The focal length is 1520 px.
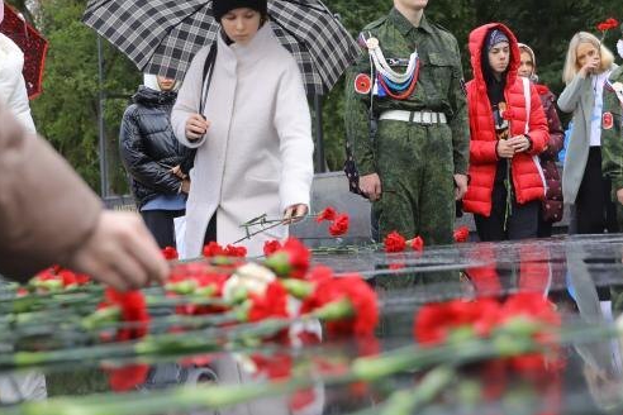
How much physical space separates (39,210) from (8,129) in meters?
0.11

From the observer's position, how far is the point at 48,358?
78.9 inches

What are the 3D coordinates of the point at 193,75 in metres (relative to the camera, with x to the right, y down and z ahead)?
(-0.53, -0.60, 6.81)

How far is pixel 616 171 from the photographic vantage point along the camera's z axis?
31.7 ft

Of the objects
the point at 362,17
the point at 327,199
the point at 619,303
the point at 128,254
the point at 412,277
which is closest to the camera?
the point at 128,254

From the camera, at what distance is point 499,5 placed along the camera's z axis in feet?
108

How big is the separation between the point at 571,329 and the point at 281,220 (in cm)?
411

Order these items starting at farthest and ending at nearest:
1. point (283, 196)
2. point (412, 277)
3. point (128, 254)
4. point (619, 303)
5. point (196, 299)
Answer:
point (283, 196) → point (412, 277) → point (619, 303) → point (196, 299) → point (128, 254)

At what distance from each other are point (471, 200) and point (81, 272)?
26.0ft

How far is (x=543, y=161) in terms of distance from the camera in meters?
11.5

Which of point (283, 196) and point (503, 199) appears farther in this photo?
point (503, 199)

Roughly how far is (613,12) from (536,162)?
837 inches

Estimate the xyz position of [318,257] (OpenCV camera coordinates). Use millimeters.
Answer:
(27, 197, 5995)

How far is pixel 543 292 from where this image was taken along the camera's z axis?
3.34m

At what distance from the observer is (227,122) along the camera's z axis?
6.61m

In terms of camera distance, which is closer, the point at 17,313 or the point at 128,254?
the point at 128,254

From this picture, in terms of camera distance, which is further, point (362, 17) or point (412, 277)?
point (362, 17)

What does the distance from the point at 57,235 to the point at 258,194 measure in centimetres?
474

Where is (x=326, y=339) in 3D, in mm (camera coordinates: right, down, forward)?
(22, 196, 2263)

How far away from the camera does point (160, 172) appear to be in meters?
9.06

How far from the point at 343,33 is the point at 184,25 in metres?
0.94

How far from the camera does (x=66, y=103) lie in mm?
34601

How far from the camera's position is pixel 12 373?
81.7 inches
